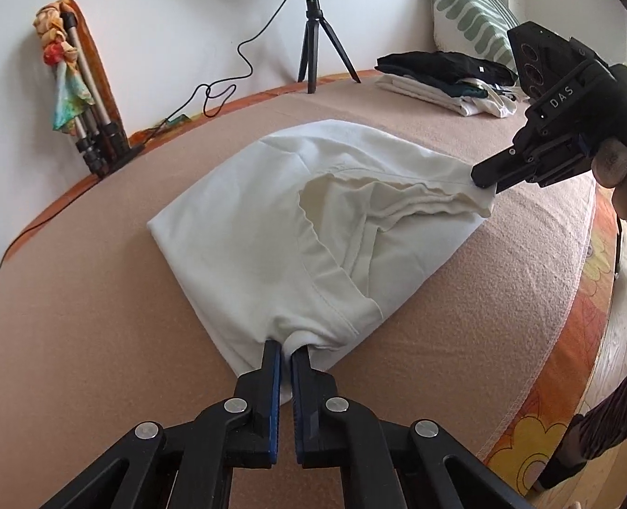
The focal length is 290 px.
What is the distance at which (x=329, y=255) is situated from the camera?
146 millimetres

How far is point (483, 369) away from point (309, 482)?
0.345 feet

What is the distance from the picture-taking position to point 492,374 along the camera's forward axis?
0.124m

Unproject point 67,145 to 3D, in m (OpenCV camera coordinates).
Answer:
(-0.419, -0.203, 0.336)

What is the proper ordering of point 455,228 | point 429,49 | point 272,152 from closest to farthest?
point 455,228 → point 272,152 → point 429,49

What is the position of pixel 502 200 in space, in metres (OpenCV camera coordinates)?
(0.176, -0.053, 0.222)

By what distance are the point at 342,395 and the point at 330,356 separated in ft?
0.068

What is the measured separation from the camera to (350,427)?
0.065 m

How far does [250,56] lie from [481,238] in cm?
53.4

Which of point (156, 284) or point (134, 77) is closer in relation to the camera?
point (156, 284)

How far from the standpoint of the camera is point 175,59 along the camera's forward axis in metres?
0.383

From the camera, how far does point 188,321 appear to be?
0.166 m

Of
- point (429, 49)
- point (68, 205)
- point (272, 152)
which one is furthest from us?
point (429, 49)

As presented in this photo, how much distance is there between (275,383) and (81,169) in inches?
21.18

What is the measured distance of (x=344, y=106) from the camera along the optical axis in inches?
15.71

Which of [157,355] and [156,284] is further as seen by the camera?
[156,284]

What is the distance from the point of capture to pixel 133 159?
37.3cm

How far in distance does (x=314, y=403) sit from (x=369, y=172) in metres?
0.155

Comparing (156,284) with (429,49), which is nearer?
(156,284)

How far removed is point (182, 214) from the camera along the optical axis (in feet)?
0.682

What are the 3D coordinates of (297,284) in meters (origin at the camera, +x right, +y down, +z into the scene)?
(-0.008, 0.015, 0.141)

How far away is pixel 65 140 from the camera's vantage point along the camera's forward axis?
330 mm

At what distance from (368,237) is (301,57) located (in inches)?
21.08
